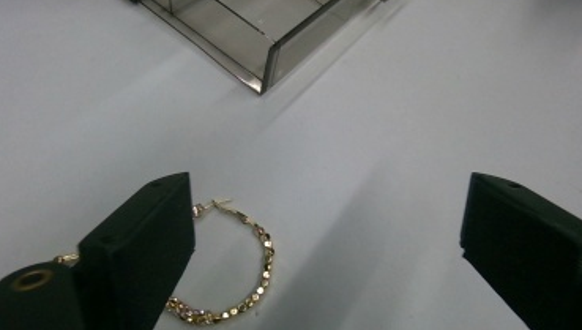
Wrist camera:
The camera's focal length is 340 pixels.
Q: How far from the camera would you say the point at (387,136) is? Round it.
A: Approximately 17 centimeters
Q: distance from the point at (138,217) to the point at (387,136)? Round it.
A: Approximately 13 centimeters
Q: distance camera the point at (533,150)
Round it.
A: Approximately 19 centimeters
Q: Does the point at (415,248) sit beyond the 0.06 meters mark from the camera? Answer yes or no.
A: Yes
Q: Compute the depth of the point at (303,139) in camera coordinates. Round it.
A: Approximately 16 centimeters
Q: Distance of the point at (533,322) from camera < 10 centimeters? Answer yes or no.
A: Yes
